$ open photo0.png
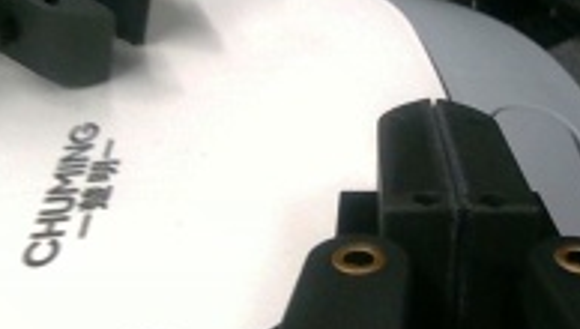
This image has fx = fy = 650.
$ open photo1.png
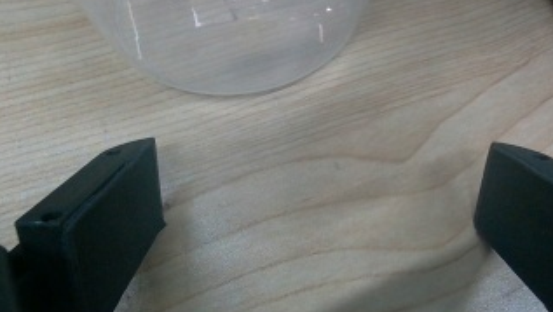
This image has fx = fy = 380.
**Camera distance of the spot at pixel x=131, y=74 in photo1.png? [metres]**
0.123 metres

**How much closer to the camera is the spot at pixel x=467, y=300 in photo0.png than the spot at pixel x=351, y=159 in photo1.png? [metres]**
0.031 metres

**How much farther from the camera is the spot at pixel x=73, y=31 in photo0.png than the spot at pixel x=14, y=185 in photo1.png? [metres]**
0.031 metres

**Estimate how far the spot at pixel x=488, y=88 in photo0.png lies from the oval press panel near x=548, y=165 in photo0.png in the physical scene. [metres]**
0.026 metres

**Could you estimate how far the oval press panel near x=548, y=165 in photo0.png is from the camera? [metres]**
0.129 metres

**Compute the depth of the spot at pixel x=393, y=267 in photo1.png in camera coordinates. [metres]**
0.097 metres

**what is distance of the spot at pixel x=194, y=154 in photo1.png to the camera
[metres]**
0.111 metres

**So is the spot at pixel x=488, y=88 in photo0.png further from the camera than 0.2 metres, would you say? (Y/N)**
N

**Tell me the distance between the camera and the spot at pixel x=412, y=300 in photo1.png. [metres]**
0.094 metres

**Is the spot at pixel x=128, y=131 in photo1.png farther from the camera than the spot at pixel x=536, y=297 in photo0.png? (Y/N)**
Y

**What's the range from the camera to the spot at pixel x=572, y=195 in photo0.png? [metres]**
0.122 metres

